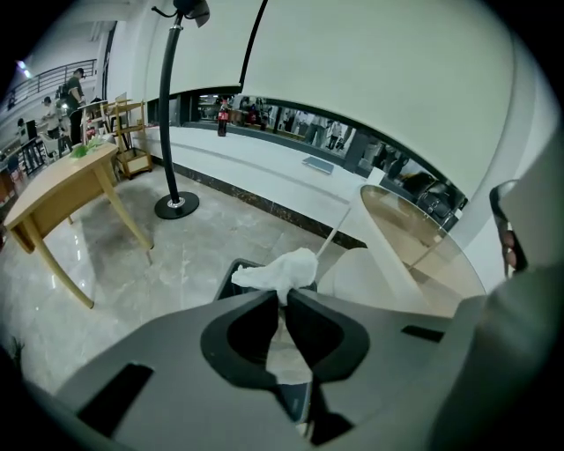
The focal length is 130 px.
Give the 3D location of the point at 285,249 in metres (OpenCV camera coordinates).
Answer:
(0.018, 0.132, 0.700)

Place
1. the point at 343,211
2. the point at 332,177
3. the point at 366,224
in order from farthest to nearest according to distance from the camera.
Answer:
the point at 343,211 → the point at 332,177 → the point at 366,224

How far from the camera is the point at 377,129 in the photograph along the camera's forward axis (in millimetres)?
528

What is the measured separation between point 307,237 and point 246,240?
37.2 cm

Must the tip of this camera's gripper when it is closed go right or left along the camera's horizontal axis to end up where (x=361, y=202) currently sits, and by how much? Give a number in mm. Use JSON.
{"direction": "right", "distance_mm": 147}

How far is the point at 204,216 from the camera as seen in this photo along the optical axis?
2.383 feet

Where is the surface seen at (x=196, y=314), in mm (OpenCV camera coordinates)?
(-49, 51, 60)

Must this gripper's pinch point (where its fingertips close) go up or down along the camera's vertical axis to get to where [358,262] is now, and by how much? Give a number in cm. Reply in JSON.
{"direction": "down", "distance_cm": 8.9}

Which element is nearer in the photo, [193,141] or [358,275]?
[358,275]

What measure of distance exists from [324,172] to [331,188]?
0.294ft

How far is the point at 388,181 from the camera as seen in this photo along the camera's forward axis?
2.437ft

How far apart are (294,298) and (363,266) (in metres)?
0.483

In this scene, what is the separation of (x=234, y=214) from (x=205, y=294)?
1.630ft

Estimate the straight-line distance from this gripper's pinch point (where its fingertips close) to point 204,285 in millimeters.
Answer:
507

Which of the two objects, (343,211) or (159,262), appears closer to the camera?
(159,262)

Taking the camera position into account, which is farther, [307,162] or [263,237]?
[263,237]

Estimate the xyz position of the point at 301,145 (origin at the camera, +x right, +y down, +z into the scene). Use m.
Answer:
(0.138, -0.547, 0.833)

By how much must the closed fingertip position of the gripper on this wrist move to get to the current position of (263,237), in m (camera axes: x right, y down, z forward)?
(-0.111, 0.015, 0.615)

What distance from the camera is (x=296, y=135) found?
179.1cm

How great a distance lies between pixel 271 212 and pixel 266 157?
354 mm

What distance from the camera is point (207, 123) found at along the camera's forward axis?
981 mm

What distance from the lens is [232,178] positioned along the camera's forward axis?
0.840 m

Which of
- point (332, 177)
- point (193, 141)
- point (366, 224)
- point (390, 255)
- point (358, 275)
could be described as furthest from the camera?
point (193, 141)

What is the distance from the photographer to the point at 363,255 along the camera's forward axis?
0.497 m

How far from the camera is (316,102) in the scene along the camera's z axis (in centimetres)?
57.0

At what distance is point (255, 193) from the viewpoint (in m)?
0.842

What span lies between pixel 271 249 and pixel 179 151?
112.2 cm
